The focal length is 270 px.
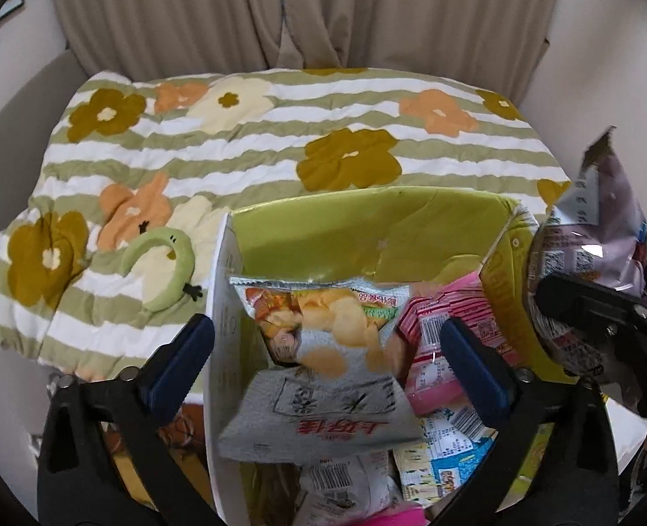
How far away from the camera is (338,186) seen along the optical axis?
57.7 cm

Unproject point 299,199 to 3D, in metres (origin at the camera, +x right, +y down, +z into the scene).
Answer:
(-0.015, -0.041, 0.172)

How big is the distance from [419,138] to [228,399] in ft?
2.523

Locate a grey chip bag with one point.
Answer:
(324,367)

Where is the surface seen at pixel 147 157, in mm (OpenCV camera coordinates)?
(-503, -289, 600)

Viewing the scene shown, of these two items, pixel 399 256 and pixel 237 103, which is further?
pixel 237 103

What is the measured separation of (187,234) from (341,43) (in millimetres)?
969

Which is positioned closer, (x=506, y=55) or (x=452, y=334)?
(x=452, y=334)

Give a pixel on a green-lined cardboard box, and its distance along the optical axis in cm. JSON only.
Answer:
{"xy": [372, 228], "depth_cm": 20.4}

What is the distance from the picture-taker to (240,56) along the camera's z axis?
870 millimetres

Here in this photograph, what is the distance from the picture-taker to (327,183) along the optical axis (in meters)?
0.581

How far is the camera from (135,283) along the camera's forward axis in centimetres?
45.9

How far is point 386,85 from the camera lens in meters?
0.781

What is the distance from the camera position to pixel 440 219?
207 millimetres

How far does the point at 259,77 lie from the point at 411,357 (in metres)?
0.949

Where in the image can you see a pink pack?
(433, 350)

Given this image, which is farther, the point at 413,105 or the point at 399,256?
the point at 413,105

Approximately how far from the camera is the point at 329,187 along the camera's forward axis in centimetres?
57.5

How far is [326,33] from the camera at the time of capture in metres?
0.749

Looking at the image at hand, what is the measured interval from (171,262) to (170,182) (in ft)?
0.761

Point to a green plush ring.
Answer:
(167,271)
